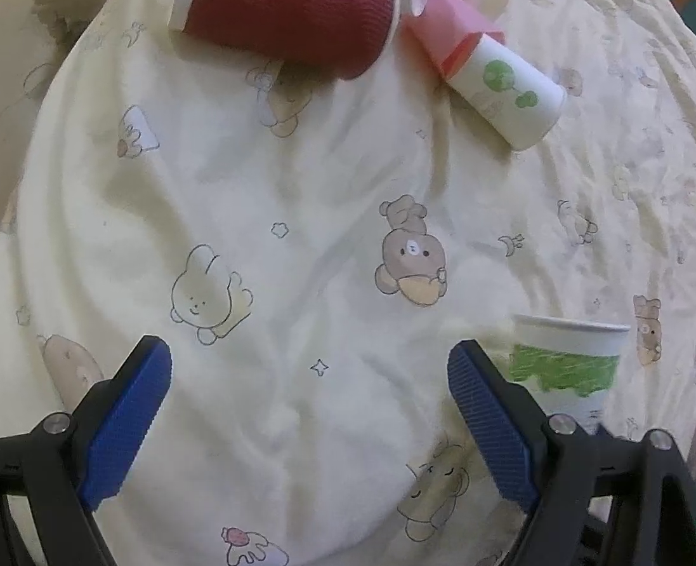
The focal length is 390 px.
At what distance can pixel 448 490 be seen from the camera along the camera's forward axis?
0.666ft

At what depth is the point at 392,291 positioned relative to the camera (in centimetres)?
23.2

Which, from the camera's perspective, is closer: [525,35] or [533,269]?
[533,269]

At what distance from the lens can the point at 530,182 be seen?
296 mm

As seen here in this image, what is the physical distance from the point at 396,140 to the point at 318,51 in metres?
0.085

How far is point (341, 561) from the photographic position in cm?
16.9

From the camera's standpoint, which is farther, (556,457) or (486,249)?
(486,249)

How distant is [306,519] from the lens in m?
0.157

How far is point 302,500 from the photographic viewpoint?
0.161 m

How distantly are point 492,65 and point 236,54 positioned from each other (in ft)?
0.596

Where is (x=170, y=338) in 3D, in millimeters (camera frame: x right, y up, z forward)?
(-81, -28, 167)

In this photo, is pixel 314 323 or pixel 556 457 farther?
pixel 314 323

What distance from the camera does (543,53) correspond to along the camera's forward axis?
13.78 inches

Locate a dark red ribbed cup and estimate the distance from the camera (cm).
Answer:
[284, 9], 17.7 cm

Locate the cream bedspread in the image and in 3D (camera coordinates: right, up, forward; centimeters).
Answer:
[306,212], at (-2.4, 4.1, 22.7)

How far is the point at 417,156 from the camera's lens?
26.3 centimetres

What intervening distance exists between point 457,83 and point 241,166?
0.176 meters

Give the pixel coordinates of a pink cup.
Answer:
[452,21]

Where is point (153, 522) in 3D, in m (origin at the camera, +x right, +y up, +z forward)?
(-0.076, -0.102, 0.125)

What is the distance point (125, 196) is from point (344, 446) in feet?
0.541
